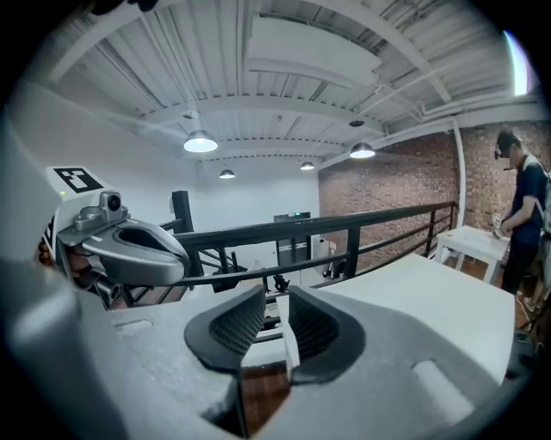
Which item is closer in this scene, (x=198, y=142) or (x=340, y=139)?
(x=198, y=142)

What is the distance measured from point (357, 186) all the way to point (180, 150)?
5.50m

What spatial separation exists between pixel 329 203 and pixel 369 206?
1983 mm

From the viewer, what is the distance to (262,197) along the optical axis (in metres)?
5.05

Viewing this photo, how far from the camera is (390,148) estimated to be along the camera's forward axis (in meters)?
2.36

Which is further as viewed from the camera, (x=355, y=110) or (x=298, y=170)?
(x=298, y=170)

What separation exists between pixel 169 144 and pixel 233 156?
2.32m

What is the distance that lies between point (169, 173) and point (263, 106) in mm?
2778

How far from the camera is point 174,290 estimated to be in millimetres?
1015

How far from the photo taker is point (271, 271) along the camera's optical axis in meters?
0.57

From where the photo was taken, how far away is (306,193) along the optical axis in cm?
546.2

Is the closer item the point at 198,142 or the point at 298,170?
the point at 198,142

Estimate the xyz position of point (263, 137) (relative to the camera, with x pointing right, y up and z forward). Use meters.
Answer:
(-0.386, 2.430, 3.341)

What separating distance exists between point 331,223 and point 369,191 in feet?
12.19

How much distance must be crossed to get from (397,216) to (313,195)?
16.455 feet

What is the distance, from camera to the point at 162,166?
2.34 meters

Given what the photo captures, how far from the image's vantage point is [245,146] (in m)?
3.48

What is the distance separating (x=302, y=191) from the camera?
5.40m

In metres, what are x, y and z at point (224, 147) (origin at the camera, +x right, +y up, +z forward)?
(-1.560, 2.190, 3.376)

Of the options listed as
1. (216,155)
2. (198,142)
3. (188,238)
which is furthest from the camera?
(216,155)

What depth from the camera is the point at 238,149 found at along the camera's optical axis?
3524 mm

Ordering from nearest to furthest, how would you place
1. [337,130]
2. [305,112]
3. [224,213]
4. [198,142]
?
[198,142], [305,112], [337,130], [224,213]

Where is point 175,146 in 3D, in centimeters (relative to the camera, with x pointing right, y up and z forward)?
(-278.7, 205.7, 272.4)
